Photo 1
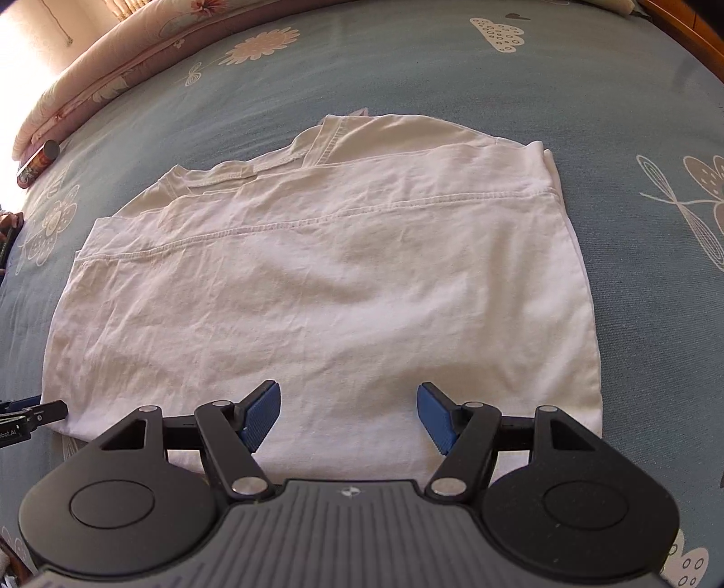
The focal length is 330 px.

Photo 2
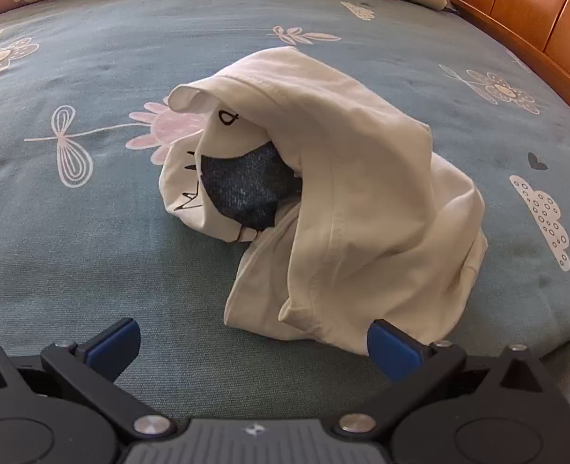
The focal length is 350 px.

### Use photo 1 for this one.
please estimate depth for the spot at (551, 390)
0.146 meters

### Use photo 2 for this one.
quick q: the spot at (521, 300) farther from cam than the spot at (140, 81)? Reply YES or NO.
NO

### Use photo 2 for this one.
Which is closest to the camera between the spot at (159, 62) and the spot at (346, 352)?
The spot at (346, 352)

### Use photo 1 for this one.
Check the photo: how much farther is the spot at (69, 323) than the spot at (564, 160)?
0.057 meters

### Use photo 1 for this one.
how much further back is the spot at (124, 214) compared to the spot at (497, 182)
0.112 meters

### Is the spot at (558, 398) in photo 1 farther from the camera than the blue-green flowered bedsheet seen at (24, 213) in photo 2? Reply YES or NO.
NO

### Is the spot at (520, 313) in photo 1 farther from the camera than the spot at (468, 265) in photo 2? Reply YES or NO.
NO

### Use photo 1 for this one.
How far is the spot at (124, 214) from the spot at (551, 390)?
0.425 meters

